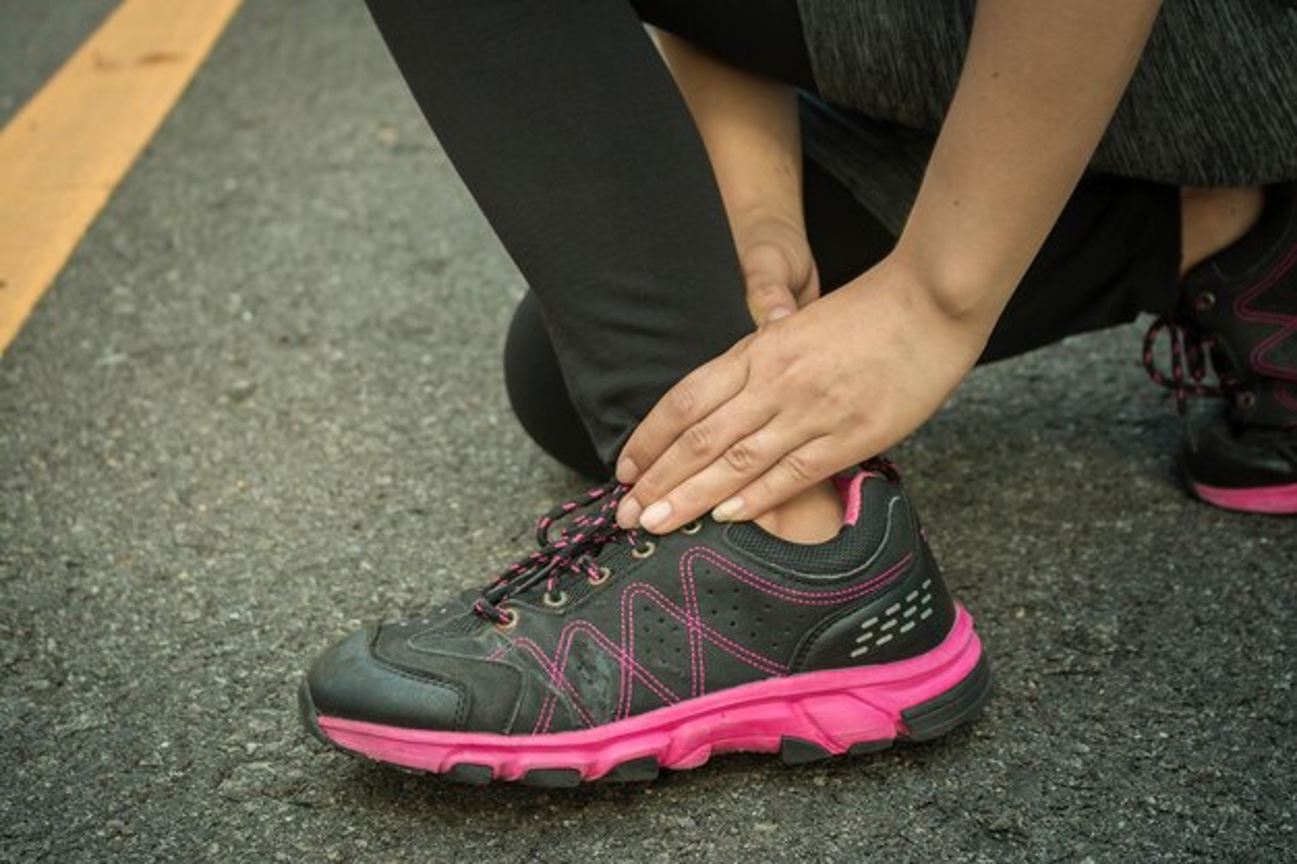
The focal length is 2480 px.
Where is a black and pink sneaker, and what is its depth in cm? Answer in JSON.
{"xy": [668, 651], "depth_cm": 94.1}
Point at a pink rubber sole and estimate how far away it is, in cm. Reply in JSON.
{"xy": [699, 720], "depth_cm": 94.1}
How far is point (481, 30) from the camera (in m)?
0.928
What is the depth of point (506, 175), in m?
0.945
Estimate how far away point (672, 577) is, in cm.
94.3
